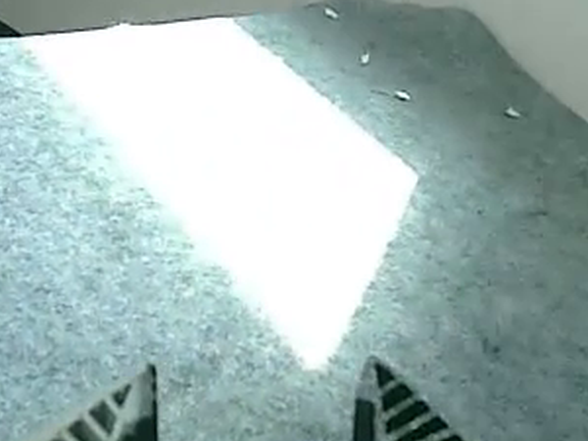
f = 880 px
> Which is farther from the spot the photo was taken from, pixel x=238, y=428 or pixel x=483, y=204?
pixel x=483, y=204
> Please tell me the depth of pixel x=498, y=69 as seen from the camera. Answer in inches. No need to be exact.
22
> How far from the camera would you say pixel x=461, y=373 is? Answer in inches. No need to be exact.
13
